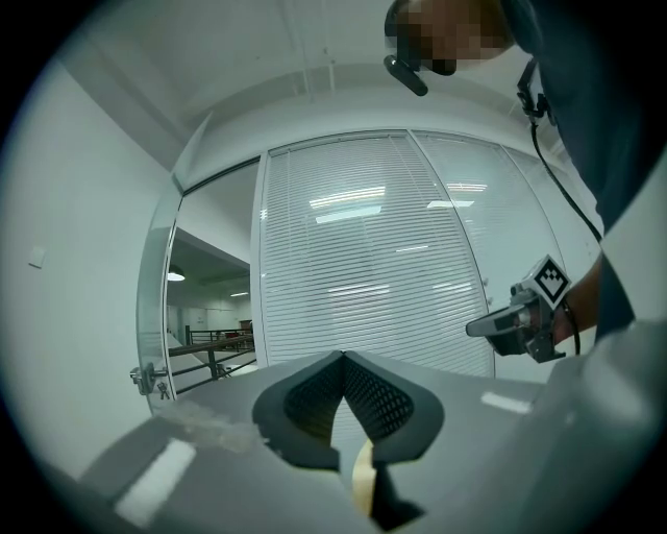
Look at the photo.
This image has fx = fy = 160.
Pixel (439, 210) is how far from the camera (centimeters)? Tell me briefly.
I'd say 75.0 centimeters.

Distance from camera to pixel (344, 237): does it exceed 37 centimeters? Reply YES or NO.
YES

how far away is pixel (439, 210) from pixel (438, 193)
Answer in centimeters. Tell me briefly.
Approximately 12.2 centimeters.

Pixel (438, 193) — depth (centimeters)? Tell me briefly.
The camera is 77.5 centimeters from pixel (438, 193).

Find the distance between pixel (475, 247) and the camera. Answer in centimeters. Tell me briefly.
It's 68.0 centimeters away.

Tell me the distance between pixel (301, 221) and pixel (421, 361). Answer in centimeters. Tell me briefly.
About 88.9 centimeters.

